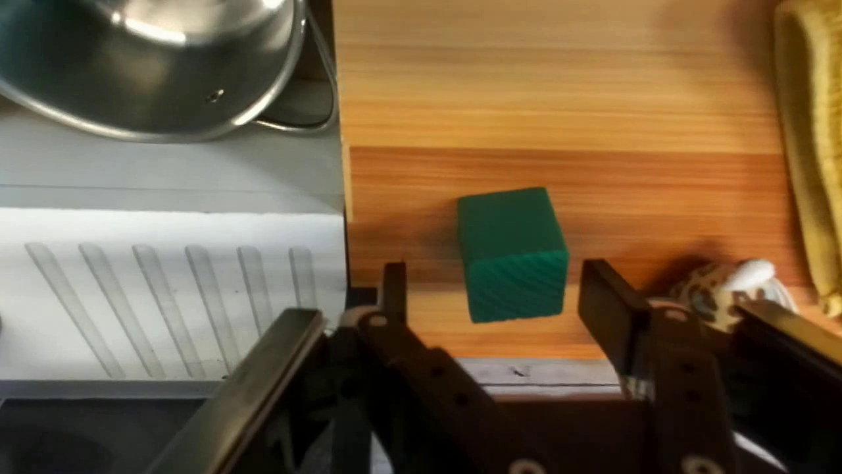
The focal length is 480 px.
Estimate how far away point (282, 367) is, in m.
0.10
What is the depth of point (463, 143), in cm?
14.2
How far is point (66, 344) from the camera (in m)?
0.20
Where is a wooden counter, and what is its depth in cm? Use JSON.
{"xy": [559, 79], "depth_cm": 12.9}
